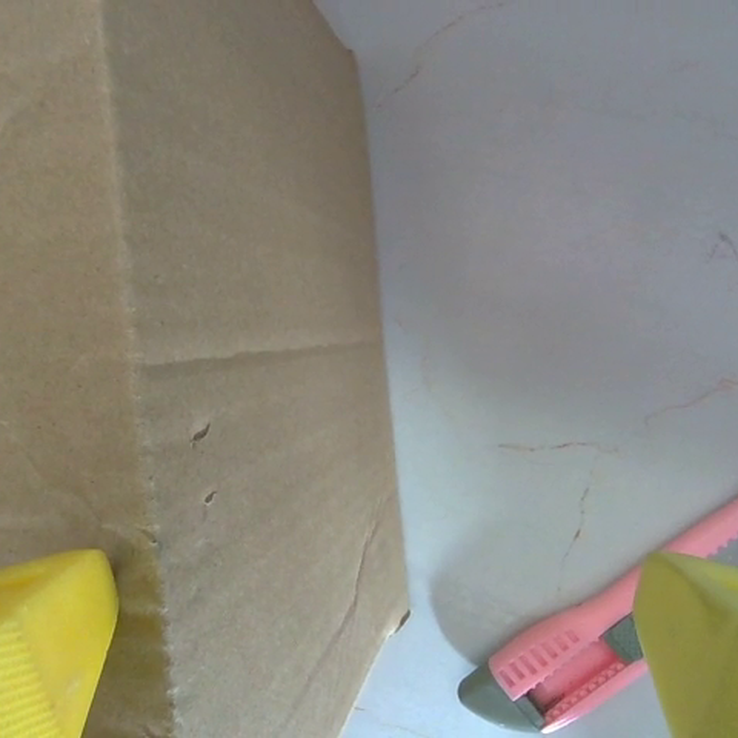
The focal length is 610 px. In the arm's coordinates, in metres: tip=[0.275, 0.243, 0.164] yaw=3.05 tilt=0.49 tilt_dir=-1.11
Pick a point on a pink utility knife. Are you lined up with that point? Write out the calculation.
Pink utility knife: at (578, 641)
Spot straight below the gripper: (476, 434)
Error right in the image ≈ 0.040 m
Error up in the image ≈ -0.075 m
Image right, in the arm's axes = (cos(yaw), sin(yaw)) = (cos(3.05), sin(3.05)) = (-0.996, 0.091)
Image up, in the arm's axes = (-sin(yaw), cos(yaw)) = (-0.091, -0.996)
Move = error right × image right + error up × image up = 0.040 × (-0.996, 0.091) + (-0.075) × (-0.091, -0.996) = (-0.033, 0.078) m
New position = tip + move = (0.275, 0.243) + (-0.033, 0.078) = (0.242, 0.321) m
Distance to move = √((-0.033)² + 0.078²) = 0.085 m
Lined up (within 0.02 m)? 0.085 ≥ 0.02, so no
